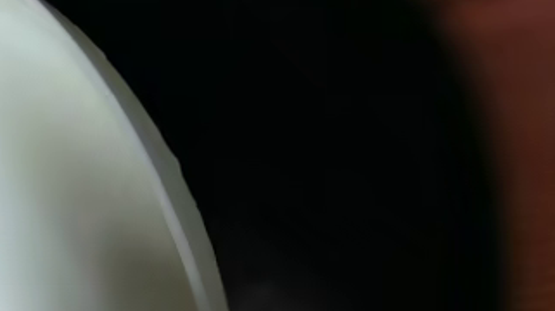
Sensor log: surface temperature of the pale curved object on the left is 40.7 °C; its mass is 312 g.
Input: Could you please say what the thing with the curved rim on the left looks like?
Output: A pale, round-edged object, like a plate
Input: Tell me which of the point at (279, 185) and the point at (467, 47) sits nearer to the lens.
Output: Looking at the point at (279, 185) and the point at (467, 47), the camera sits closer to the point at (279, 185).
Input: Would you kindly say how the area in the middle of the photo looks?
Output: Very dark, almost black
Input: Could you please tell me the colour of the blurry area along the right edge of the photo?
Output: Reddish brown
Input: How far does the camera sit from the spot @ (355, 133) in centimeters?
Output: Measured from the camera, the spot @ (355, 133) is 24.3 cm away.
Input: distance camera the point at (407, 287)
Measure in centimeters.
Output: From the viewpoint of this photo, the point at (407, 287) is 23.4 cm away.
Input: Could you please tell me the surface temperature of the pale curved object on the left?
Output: The surface temperature of the pale curved object is 40.7 °C.
